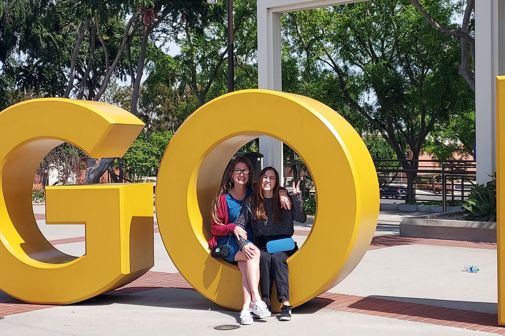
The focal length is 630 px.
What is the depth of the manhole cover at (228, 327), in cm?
560.5
